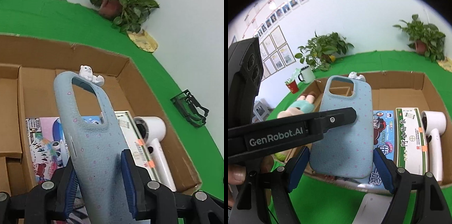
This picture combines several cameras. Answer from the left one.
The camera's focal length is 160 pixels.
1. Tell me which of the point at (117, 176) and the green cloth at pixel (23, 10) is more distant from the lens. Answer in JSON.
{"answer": "green cloth at pixel (23, 10)"}
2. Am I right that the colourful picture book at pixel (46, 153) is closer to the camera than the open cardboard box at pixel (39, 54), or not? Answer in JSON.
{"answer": true}
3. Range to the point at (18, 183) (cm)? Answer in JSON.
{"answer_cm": 15.9}
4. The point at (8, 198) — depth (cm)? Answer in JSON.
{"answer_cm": 6.1}
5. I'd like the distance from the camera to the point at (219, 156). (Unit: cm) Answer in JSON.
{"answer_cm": 51.0}
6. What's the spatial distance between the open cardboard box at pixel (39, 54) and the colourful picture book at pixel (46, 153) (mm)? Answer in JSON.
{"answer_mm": 210}
